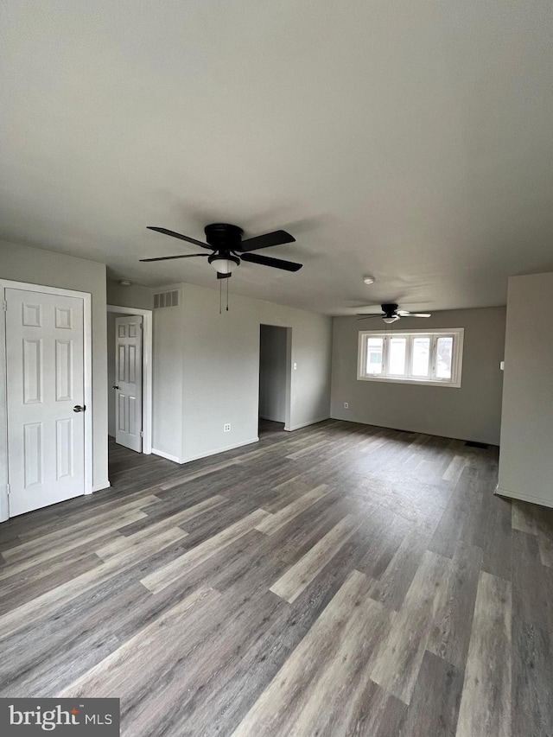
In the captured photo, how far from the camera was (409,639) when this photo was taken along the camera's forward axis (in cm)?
176

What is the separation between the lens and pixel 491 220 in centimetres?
212

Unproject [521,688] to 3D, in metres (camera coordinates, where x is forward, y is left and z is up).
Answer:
(1.52, -1.20, -1.57)

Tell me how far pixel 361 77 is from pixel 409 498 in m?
3.67

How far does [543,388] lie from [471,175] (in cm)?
287

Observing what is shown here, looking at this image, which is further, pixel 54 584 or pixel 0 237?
pixel 0 237

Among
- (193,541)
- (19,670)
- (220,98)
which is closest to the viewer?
(220,98)

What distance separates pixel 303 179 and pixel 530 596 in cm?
305

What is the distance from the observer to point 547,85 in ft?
3.49

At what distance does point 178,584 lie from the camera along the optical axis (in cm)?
212

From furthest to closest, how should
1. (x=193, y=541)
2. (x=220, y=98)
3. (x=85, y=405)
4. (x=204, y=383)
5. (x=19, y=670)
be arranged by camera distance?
(x=204, y=383), (x=85, y=405), (x=193, y=541), (x=19, y=670), (x=220, y=98)

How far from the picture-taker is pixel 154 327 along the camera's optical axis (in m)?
4.68

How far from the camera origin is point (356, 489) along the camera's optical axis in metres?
3.70

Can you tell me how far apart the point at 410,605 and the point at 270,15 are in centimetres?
292

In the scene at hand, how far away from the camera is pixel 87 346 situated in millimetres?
3354

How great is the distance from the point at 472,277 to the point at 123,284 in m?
4.51

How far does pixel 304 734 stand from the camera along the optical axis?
130cm

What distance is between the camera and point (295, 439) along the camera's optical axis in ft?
19.0

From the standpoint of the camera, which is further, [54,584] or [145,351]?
[145,351]

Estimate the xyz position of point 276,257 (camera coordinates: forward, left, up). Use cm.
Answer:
(302, 0, 109)

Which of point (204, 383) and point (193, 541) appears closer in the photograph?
point (193, 541)

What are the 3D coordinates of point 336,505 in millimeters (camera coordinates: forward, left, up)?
(3295, -639, -1453)

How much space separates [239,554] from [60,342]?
2.68 m
